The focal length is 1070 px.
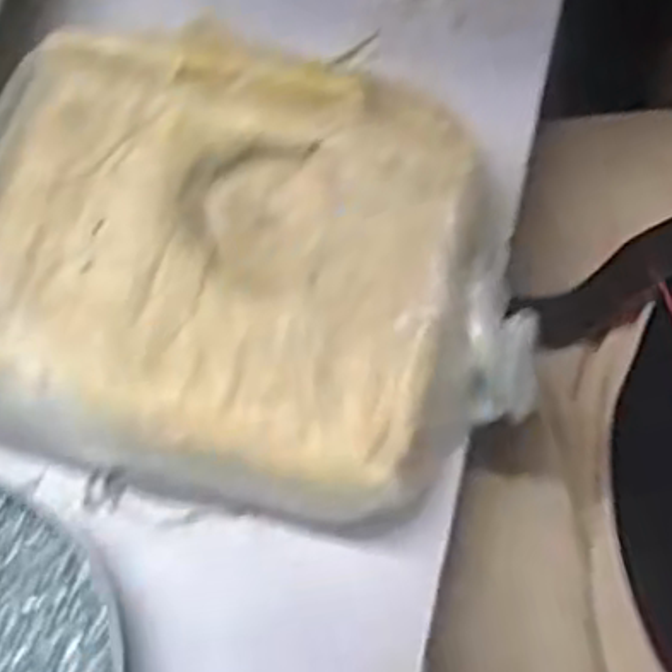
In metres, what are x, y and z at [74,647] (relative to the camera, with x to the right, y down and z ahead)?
(-0.088, 0.104, 0.359)

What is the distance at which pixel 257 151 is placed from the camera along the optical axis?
407 millimetres

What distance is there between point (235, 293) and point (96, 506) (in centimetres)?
9.2

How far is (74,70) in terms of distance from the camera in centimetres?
39.8

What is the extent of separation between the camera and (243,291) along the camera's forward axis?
1.278 feet

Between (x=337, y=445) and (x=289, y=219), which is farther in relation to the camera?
(x=289, y=219)

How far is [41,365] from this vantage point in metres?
0.37

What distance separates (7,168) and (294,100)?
112mm

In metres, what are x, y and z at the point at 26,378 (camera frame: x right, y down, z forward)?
(-0.108, 0.015, 0.364)

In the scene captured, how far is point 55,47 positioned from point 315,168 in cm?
11.1

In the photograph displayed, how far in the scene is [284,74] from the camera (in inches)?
15.61

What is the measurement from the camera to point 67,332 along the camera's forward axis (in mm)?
374

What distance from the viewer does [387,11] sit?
451mm

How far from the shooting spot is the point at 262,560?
382 mm

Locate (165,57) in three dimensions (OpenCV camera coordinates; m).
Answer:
(-0.066, -0.107, 0.400)

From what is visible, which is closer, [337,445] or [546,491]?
[337,445]

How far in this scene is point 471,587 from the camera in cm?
42.1

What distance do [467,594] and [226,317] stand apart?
0.14 meters

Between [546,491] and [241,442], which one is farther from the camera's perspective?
[546,491]

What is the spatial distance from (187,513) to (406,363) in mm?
95

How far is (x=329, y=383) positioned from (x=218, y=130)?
0.11 m
